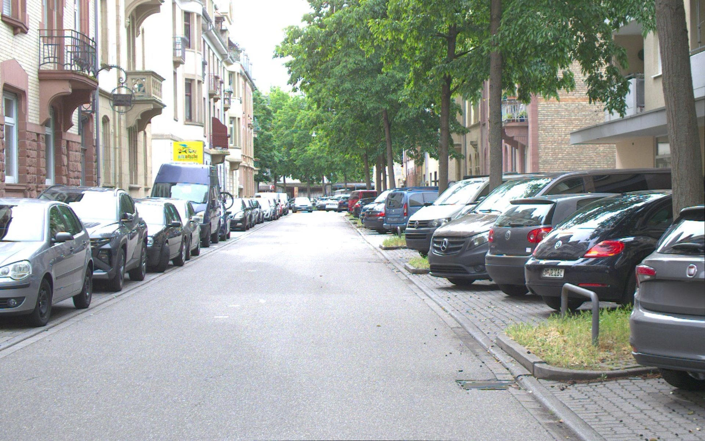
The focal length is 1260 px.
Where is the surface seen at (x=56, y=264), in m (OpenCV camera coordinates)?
(-3.37, 0.55, 14.44)

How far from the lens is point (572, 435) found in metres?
8.31

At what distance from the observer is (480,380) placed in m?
10.7

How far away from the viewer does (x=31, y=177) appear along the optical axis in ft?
92.8

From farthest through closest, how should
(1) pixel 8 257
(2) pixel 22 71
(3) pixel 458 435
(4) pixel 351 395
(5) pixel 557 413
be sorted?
(2) pixel 22 71
(1) pixel 8 257
(4) pixel 351 395
(5) pixel 557 413
(3) pixel 458 435

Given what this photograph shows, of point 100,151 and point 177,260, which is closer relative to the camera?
point 177,260

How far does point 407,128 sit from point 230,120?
1365 centimetres

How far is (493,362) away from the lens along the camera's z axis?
1161 cm

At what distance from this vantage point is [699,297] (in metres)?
8.63

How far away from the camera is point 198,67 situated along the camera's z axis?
200 ft

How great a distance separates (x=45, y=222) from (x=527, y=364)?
6.88 metres

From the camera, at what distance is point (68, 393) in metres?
9.61

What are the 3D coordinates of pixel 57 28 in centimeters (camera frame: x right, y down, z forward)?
(-708, -451, 3045)

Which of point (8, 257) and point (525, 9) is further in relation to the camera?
point (525, 9)

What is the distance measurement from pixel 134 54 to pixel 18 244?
27.2 meters

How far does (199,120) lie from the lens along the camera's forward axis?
6107cm

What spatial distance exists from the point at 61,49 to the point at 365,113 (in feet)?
132

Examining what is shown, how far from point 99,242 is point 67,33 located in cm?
1299

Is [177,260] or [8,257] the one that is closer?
[8,257]

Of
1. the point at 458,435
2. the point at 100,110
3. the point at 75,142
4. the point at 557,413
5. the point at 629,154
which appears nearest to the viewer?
the point at 458,435

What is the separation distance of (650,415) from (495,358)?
314cm

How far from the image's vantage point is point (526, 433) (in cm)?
833

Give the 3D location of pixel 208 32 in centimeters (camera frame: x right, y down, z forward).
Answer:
(-700, -898, 6191)
